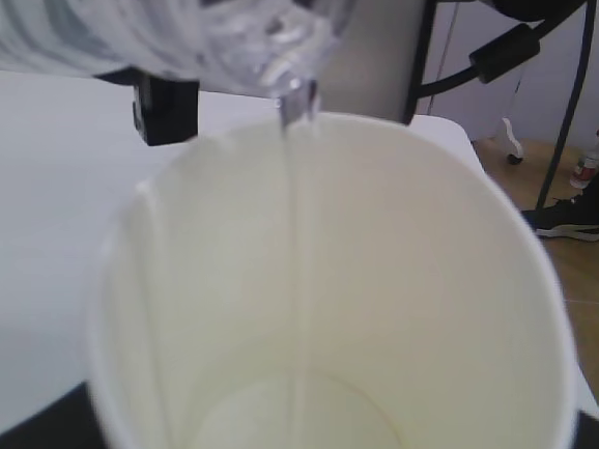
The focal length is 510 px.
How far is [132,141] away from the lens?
17.45 inches

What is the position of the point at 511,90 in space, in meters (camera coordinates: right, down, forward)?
(0.930, -0.588, 2.248)

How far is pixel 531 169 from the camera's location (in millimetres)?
2226

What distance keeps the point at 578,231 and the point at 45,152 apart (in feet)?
6.169

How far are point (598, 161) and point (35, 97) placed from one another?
224.2cm

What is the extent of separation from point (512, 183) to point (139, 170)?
1.990 metres

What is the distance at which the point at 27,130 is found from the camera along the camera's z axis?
443 millimetres

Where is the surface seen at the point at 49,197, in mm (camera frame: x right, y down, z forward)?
(-180, -19, 367)

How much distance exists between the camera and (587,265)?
1722 mm

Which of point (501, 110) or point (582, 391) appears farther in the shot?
point (501, 110)

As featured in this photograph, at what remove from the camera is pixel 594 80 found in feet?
7.101

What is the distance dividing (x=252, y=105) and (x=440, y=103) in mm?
1931

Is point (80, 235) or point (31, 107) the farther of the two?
point (31, 107)

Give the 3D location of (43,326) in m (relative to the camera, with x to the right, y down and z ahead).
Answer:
(-0.136, 0.054, 0.274)

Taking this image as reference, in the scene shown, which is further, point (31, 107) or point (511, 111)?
point (511, 111)

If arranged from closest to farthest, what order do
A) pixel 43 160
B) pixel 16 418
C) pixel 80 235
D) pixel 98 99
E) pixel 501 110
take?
pixel 16 418
pixel 80 235
pixel 43 160
pixel 98 99
pixel 501 110

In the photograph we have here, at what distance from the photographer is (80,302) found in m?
0.290

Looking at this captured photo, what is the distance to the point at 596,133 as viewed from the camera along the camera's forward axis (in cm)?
229.9

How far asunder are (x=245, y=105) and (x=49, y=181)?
8.41 inches

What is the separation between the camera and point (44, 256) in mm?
317

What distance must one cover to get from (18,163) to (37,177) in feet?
0.094

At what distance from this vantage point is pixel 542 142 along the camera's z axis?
240.1cm

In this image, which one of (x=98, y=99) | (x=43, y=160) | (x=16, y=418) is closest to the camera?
(x=16, y=418)
